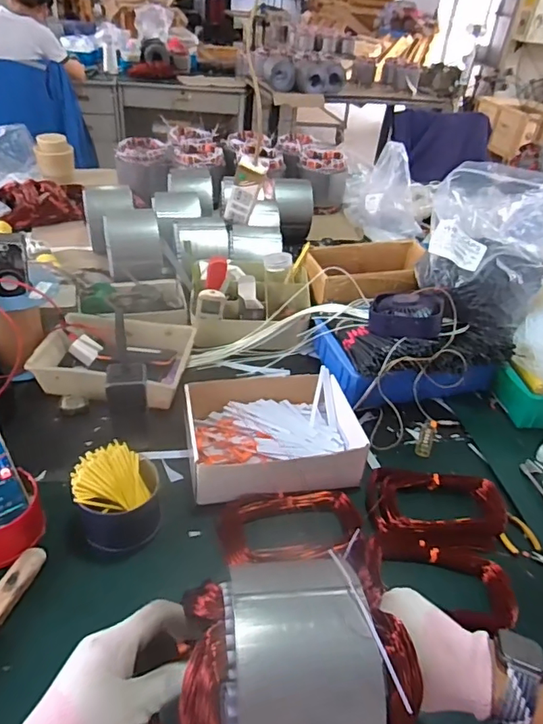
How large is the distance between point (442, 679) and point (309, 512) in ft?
0.967

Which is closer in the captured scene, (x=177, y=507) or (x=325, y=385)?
(x=177, y=507)

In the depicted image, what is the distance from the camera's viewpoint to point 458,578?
2.053 ft

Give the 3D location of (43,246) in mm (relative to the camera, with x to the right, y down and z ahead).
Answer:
(-540, -274, 1185)

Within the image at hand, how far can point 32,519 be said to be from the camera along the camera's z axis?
23.91 inches

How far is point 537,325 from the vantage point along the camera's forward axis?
0.871 meters

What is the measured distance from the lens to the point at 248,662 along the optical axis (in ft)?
1.118

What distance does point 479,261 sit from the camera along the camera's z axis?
892mm

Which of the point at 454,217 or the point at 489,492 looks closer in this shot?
the point at 489,492

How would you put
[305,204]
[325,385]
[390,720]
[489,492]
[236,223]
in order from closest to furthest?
[390,720] → [489,492] → [325,385] → [236,223] → [305,204]

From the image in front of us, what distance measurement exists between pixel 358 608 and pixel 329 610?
0.021 metres

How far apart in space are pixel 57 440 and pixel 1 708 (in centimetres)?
37.1

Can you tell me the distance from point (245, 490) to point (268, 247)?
0.578 m

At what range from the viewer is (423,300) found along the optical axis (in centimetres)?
86.1

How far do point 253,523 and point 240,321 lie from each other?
0.423m

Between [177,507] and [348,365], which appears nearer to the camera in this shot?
[177,507]

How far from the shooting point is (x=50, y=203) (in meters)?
1.347

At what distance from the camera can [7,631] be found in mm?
524

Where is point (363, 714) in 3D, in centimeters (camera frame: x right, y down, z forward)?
(6.3, 24.2, 34.3)

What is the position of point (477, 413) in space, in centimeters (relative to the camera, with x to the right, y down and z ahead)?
(36.7, 9.2, 89.4)

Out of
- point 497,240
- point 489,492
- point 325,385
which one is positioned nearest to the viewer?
point 489,492

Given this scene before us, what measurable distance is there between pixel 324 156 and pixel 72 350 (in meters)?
1.103

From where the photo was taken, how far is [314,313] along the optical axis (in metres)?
0.959
